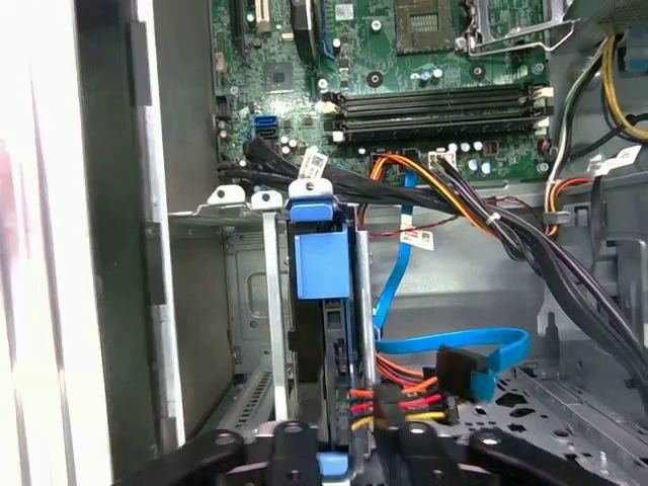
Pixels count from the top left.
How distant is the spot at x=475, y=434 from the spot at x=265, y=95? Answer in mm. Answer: 265
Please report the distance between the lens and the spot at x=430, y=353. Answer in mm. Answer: 319
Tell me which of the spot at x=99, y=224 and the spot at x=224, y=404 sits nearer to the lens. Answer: spot at x=99, y=224
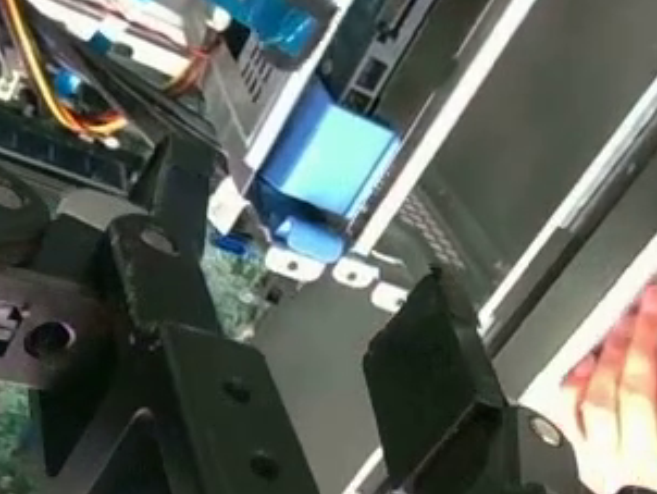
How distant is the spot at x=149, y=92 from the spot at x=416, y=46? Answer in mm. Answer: 109
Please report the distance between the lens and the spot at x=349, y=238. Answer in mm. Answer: 244
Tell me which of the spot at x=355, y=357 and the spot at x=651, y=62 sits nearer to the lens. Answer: spot at x=651, y=62
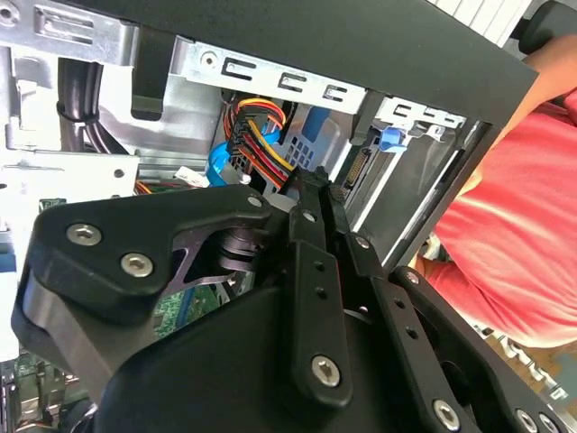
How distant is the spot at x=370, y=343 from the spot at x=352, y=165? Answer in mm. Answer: 139
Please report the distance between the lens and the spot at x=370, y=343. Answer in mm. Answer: 85
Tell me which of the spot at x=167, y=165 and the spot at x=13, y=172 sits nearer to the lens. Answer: spot at x=13, y=172
